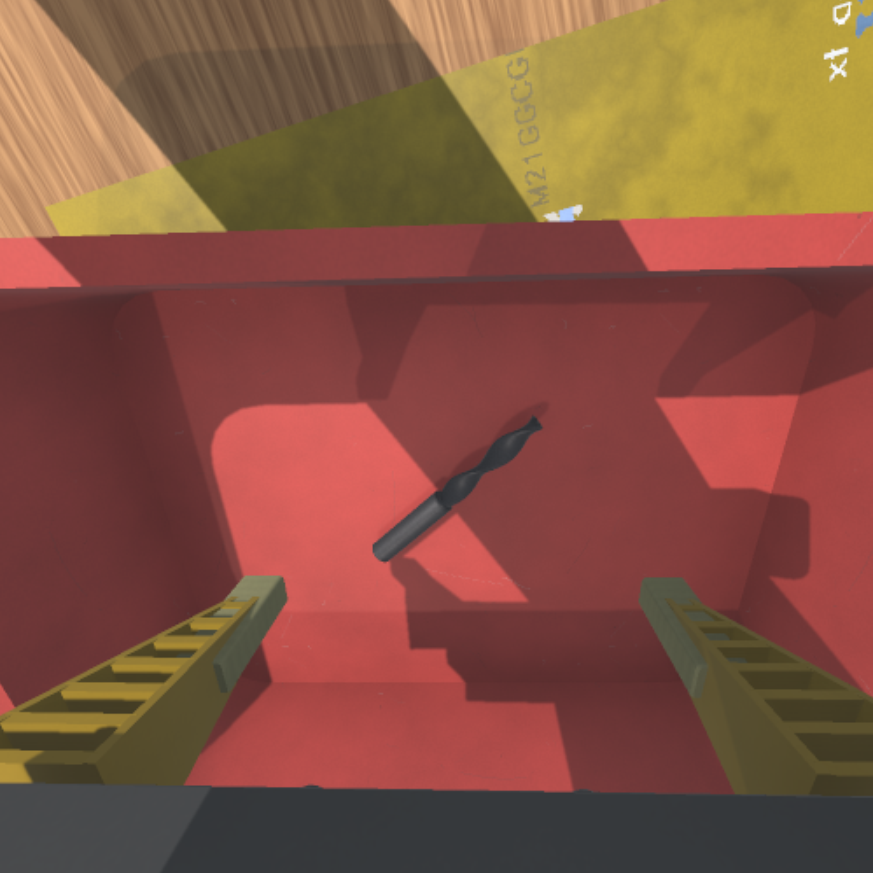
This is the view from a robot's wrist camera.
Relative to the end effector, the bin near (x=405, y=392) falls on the left.
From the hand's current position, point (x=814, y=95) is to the right.
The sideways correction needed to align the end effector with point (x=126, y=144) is 10.5 centimetres to the left.
